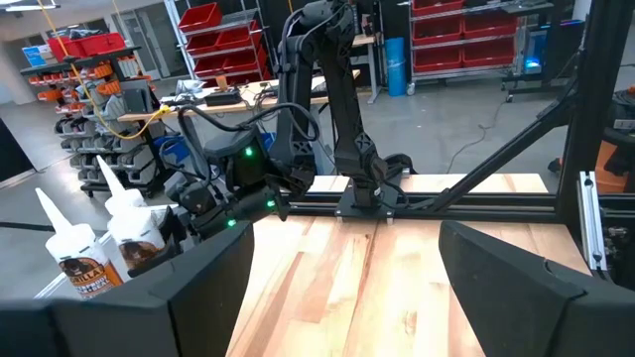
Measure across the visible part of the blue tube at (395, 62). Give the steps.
Physical span ≈ 76.1 cm
Edges: (395, 38), (397, 95)
Span in the image = √((397 − 395)² + (95 − 38)²) = 57 px
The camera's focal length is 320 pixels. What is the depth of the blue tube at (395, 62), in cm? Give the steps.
Depth = focal length × physical span ÷ span in the image = 320 × 76.1 ÷ 57 = 427.2 cm
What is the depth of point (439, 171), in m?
2.564
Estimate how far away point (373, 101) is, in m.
4.580
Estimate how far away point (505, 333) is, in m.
0.076
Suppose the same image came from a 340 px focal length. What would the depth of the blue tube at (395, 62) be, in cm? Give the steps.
Depth = focal length × physical span ÷ span in the image = 340 × 76.1 ÷ 57 = 453.9 cm
